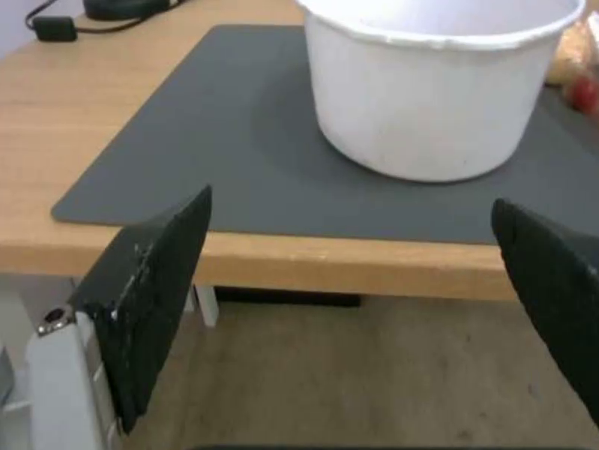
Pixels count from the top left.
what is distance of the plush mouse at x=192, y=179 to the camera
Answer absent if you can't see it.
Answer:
absent
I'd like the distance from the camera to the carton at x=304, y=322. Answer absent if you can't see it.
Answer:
absent
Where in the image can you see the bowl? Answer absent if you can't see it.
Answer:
x=435, y=65
